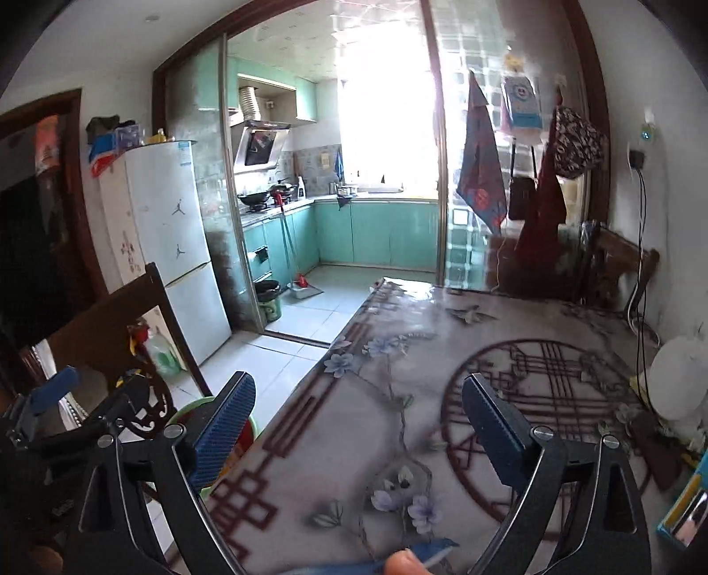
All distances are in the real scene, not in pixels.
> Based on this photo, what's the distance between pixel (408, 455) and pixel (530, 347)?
Somewhere around 35.3cm.
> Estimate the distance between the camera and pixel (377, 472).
That's 29.7cm.
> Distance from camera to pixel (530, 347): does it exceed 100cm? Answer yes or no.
No.
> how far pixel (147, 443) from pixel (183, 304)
That's roughly 172.3cm.
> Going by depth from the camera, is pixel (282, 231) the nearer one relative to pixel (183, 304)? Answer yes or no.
No.
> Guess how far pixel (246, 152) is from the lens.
Maybe 219.6cm.
